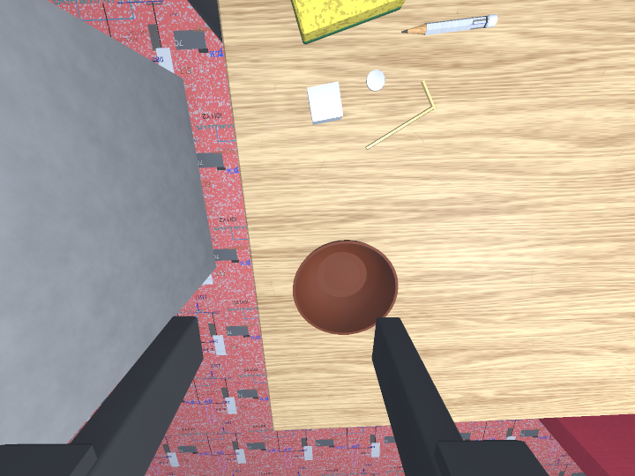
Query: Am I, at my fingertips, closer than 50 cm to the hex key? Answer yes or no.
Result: Yes
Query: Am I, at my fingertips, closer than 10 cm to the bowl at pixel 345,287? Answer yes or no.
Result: No
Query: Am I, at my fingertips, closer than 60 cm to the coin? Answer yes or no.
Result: Yes
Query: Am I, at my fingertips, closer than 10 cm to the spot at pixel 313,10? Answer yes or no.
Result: No
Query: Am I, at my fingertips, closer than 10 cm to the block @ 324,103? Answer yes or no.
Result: No
